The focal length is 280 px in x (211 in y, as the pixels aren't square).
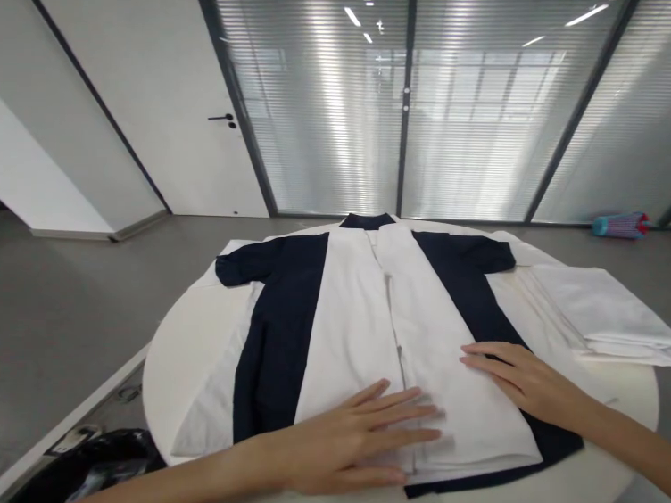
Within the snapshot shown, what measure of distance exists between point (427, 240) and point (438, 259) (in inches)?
3.45

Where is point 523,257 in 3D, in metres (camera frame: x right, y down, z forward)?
(0.435, 0.019, 0.591)

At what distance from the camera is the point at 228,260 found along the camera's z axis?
0.688 meters

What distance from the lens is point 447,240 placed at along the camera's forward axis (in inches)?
26.54

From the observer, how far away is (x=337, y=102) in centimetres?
374.4

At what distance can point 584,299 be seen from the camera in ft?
1.208

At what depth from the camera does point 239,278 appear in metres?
0.621

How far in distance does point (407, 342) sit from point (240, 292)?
345 mm

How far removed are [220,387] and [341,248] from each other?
0.405m

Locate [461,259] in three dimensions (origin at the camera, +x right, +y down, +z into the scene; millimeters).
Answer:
(293, 24, 614)

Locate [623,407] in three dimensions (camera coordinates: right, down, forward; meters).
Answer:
(0.351, 0.253, 0.286)

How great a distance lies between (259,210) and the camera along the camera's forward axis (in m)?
2.572

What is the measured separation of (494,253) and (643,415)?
41.9 centimetres

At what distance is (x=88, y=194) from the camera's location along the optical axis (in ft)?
7.799

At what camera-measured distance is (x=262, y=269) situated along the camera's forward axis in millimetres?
639

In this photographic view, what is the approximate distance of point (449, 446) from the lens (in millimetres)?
279
